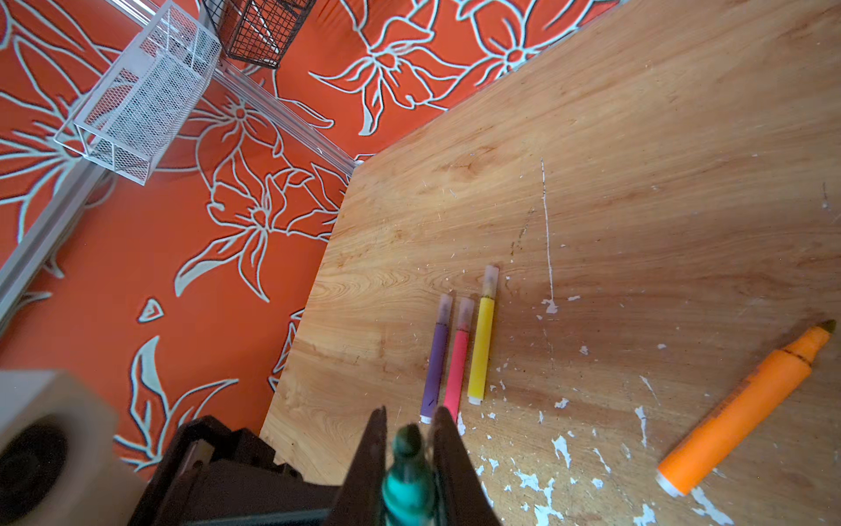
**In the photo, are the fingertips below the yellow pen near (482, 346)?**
Yep.

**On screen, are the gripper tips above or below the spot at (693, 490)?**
Above.

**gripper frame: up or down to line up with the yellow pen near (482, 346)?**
down

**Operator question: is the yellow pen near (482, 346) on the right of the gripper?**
Yep.

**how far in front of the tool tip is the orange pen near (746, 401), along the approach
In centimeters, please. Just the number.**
4.9

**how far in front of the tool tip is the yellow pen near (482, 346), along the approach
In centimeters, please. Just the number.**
16.6

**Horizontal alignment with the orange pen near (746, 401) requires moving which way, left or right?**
right

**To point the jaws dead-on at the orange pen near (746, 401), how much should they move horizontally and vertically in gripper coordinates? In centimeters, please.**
right 19.0 / down 5.6

